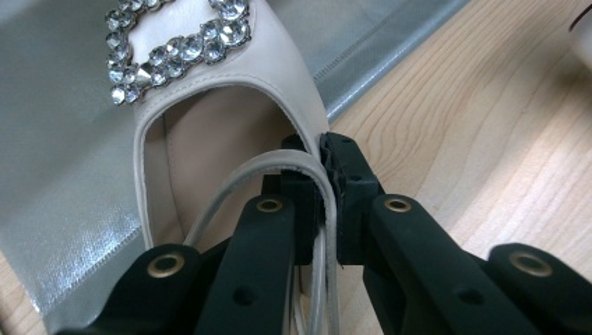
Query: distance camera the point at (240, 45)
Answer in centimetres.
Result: 10.5 centimeters.
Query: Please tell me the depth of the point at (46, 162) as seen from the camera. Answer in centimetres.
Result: 18.2 centimeters.
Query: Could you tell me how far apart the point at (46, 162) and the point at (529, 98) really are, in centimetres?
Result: 29.3 centimeters.
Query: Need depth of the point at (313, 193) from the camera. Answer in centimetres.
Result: 8.9 centimeters.
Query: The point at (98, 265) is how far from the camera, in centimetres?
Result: 16.4 centimeters.
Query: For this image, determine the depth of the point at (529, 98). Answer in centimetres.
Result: 17.9 centimeters.
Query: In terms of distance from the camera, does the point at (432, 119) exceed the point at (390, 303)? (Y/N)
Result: Y.
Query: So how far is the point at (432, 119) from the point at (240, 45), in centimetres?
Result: 12.5 centimeters.
